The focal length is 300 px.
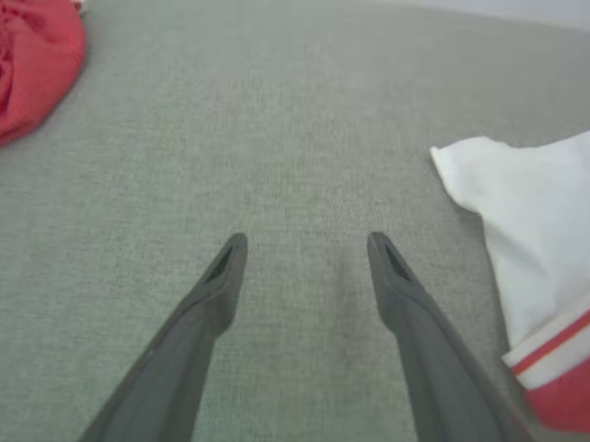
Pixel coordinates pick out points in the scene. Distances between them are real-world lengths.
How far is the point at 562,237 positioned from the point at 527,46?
0.236 metres

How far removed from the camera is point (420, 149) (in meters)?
0.177

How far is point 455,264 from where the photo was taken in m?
0.142

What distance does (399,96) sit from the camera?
202mm

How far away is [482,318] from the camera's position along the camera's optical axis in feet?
0.427

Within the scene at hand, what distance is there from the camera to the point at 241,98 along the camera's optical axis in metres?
0.194

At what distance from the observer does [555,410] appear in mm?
102

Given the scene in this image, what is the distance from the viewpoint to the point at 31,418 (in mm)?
110

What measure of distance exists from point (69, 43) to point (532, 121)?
321 mm

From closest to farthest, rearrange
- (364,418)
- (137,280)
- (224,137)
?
(364,418) < (137,280) < (224,137)

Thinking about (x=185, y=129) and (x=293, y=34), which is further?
(x=293, y=34)

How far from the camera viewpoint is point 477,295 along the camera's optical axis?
13.5 cm

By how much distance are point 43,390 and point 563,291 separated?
219 millimetres

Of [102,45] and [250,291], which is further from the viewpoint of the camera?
[102,45]

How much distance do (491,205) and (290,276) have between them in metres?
0.106

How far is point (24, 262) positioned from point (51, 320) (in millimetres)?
34

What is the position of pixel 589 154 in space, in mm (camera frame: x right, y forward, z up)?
(167, 158, 38)

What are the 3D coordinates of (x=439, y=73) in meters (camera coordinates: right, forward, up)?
(0.109, 0.222, 0.112)

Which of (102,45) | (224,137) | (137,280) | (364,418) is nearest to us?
(364,418)

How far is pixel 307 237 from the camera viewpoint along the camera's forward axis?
14.6 centimetres

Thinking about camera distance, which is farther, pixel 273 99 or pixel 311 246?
pixel 273 99

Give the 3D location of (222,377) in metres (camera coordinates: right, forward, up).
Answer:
(-0.029, 0.118, -0.064)

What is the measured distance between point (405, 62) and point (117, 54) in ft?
0.698
